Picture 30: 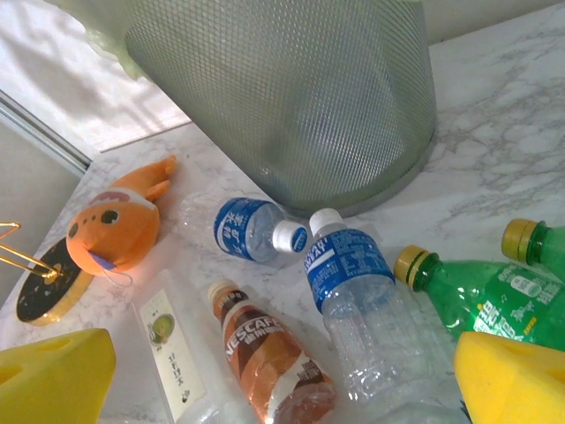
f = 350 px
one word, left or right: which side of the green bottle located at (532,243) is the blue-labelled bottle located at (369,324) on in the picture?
Left

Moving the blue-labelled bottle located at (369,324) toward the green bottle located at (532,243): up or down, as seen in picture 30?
Up

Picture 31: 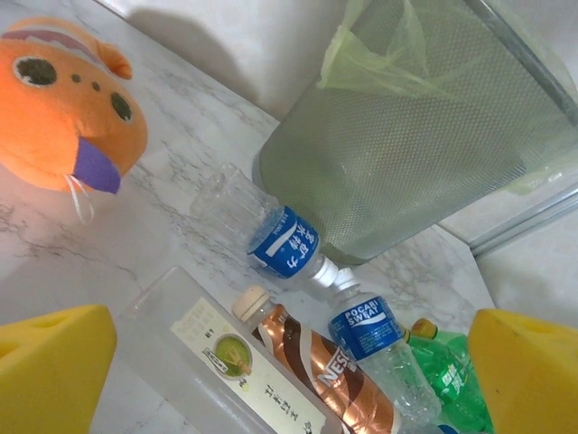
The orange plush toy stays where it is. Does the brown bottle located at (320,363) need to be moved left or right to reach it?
Left

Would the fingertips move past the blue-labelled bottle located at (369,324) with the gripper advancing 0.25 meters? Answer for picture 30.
Yes

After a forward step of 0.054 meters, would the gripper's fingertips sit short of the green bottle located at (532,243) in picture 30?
Yes

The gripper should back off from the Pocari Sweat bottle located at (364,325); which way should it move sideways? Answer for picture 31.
Left

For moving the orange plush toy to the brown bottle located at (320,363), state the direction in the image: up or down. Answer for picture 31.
Down

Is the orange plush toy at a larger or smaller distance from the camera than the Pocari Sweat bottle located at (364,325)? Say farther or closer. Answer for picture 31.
Closer

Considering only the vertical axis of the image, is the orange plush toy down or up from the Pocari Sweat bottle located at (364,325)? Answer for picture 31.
Up

